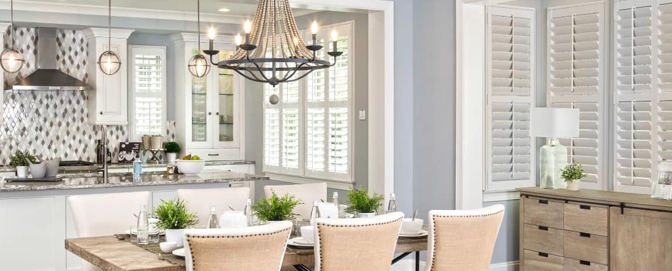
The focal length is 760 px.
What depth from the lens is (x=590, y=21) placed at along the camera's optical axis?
5.94 m

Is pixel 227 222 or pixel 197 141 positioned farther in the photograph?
pixel 197 141

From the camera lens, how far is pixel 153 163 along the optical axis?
8.05 metres

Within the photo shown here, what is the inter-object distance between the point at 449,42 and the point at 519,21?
0.70 meters

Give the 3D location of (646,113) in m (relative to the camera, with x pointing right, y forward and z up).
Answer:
(2.26, 5.59, 0.16)

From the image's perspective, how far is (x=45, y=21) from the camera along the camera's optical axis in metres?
7.23

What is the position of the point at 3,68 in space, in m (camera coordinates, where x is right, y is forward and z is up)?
(-2.82, 6.29, 0.57)

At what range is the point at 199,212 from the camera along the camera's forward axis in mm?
4431

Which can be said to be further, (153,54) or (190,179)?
(153,54)

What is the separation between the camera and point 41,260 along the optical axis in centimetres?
542

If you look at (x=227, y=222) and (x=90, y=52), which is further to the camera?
(x=90, y=52)

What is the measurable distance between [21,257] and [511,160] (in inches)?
149

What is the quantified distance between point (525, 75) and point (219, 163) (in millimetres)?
3561

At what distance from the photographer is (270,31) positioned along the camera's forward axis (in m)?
3.60

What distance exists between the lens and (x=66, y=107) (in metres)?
7.94

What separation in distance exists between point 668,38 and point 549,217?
4.98ft

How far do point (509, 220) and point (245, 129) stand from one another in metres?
3.44

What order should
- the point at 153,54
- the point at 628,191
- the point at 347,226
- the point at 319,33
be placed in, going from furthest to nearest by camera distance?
the point at 153,54, the point at 319,33, the point at 628,191, the point at 347,226

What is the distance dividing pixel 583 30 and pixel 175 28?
412 cm

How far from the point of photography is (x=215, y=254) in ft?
9.33

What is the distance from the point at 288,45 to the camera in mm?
3581

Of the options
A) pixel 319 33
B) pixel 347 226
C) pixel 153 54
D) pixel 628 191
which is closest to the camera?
pixel 347 226

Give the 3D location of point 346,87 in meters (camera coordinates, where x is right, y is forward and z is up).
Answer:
(0.09, 6.62, 0.42)
